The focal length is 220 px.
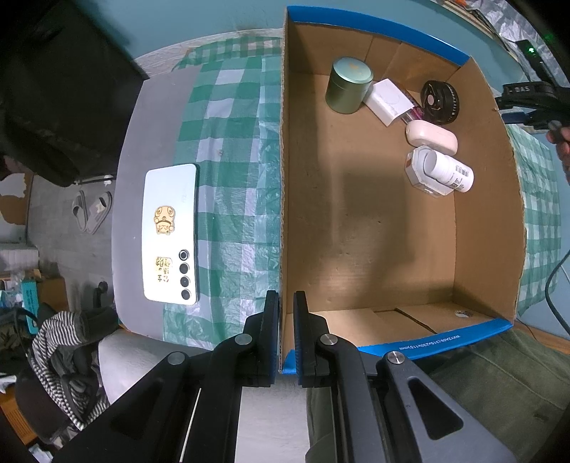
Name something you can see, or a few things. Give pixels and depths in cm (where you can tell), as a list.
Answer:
- white carton (390,99): 19.3 cm
- green tin (347,85): 16.7 cm
- open cardboard box (287,177)
- white bottle (448,170): 16.7 cm
- pale oval case (433,136): 18.4 cm
- white phone (171,235): 22.1 cm

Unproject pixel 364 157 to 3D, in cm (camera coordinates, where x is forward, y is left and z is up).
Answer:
(22.0, -9.0, 9.1)

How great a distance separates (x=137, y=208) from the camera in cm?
22.7

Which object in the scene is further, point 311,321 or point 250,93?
point 250,93

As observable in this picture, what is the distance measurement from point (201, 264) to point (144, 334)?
0.138m

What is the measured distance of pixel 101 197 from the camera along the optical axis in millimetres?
932

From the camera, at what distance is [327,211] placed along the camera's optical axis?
0.723ft

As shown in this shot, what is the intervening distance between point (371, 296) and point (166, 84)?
0.400m

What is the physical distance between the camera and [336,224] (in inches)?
8.65

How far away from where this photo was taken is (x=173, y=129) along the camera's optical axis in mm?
228

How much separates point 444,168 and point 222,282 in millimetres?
262

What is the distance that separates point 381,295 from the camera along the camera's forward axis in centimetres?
21.7

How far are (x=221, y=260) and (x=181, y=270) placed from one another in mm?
48

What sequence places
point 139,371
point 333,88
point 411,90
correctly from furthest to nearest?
point 139,371 → point 411,90 → point 333,88

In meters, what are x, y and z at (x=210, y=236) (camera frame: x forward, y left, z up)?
(0.223, 0.077, 0.003)

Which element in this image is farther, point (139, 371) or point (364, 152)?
point (139, 371)

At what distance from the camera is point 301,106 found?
222mm

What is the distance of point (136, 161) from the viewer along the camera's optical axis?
22.9 cm
